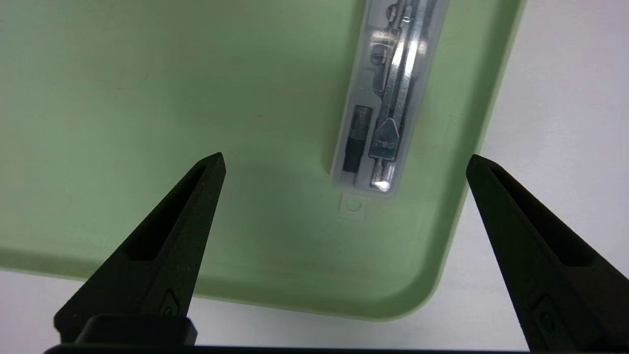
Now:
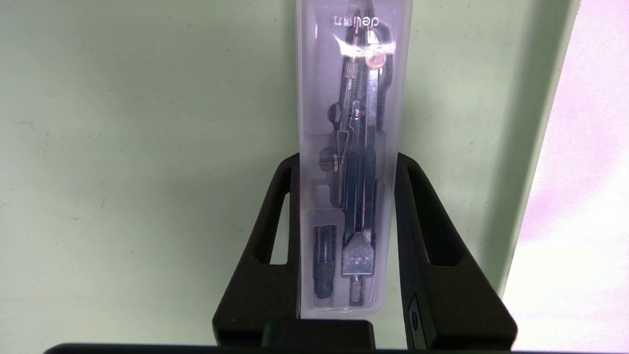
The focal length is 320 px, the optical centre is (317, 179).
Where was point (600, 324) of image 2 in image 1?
hidden
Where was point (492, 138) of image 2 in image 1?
[472, 61]
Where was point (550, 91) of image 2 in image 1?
[519, 26]
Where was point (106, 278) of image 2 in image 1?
[136, 150]
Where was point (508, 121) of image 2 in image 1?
[485, 47]
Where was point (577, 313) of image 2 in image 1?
hidden
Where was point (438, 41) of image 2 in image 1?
out of view
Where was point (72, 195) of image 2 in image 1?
[123, 68]
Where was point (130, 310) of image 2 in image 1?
[151, 185]
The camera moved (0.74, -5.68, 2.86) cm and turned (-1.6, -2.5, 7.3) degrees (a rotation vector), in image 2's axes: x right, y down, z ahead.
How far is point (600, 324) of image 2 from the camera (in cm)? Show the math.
Same point in image 1: hidden, so can't triangulate
Depth ≈ 15.4 cm
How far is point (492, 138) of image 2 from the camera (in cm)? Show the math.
Same point in image 1: (472, 61)
Lens distortion: small
Corrected for the turn = (472, 61) rotated by (1.6, 2.5, -7.3) degrees = (474, 28)
Disparity in y = 28 - 138 = -110 px
Pixels from centre = 28 - 179 = -151 px
Depth = (focal length · move down - pixels from centre · move ahead) / disparity = (320 · (-5.68) - (-151) · 2.86) / (-110) = (-1817.6 - (-431.86)) / (-110) = -1385.74 / (-110) = 12.6 cm
